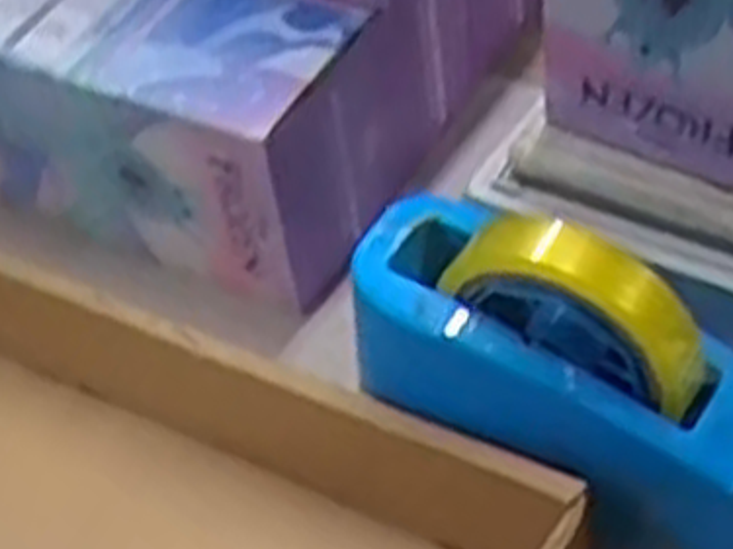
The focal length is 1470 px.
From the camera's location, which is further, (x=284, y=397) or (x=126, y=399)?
(x=126, y=399)

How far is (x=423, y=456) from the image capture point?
1.800 ft

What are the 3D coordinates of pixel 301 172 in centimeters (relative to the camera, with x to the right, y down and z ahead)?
(-2.8, -4.4, 64.5)

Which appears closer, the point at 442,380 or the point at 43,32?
the point at 442,380

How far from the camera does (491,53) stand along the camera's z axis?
77.3 cm

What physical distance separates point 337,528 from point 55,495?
0.384 ft

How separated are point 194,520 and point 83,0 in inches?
9.89

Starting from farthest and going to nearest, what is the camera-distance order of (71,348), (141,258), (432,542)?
(141,258), (71,348), (432,542)

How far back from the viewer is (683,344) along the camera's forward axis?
0.510 meters

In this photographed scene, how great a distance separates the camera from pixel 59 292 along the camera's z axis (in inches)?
24.33

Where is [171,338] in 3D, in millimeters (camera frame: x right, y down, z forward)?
(-79, 26, 598)

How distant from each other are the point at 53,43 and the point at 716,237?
0.300 m

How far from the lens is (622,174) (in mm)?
610

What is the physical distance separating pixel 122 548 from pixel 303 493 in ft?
0.251

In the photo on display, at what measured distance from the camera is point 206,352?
59.2 centimetres

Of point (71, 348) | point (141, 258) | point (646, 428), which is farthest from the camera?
point (141, 258)

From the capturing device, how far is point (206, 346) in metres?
0.591

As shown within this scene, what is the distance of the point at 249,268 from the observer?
26.35 inches

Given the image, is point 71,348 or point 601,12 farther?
point 71,348

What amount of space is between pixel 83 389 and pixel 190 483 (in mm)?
83

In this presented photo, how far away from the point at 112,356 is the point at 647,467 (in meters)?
0.237

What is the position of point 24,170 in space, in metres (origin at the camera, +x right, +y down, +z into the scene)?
(-0.165, -0.050, 0.716)

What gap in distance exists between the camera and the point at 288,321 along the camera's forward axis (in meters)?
0.690
